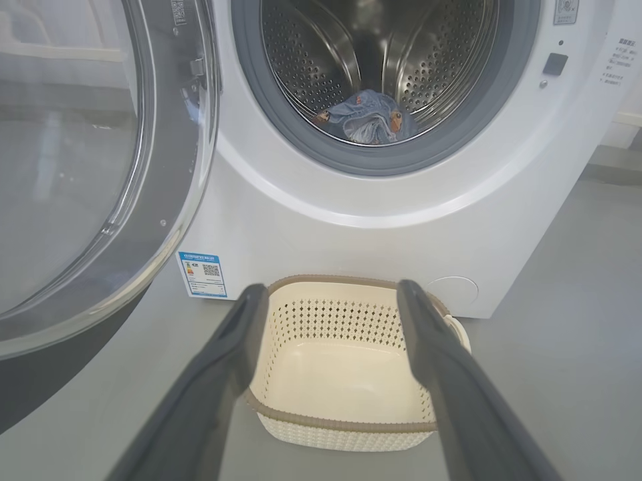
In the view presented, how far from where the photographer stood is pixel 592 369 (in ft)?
1.79

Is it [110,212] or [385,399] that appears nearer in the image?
[110,212]

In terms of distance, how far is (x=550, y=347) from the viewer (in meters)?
0.58

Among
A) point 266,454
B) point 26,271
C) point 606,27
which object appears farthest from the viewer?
point 266,454

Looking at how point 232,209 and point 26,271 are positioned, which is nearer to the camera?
point 26,271

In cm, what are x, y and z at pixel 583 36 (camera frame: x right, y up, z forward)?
(28.0, 21.9, 31.3)

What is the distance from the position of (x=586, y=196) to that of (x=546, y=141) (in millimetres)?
981

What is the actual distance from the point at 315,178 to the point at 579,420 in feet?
1.81

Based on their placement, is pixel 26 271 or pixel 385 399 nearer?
pixel 26 271

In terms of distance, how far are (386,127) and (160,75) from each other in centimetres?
34.5

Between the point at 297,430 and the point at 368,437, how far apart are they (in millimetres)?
79

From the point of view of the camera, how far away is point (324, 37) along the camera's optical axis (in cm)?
61.3

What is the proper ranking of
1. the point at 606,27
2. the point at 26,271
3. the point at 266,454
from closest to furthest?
the point at 26,271 < the point at 606,27 < the point at 266,454

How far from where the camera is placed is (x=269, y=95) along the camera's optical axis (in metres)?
0.39

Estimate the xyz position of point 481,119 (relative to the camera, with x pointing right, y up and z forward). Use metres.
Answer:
(0.198, 0.149, 0.383)

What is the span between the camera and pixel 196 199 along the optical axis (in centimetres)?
25.4

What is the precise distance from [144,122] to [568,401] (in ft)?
2.27

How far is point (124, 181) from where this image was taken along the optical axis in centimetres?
26.9

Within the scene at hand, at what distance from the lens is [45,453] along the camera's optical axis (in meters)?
0.42

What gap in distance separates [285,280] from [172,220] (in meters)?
0.27

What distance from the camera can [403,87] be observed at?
2.193 ft

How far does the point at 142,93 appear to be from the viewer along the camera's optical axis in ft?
0.86

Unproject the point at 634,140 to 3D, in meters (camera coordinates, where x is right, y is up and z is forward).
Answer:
(1.414, 0.451, 1.323)
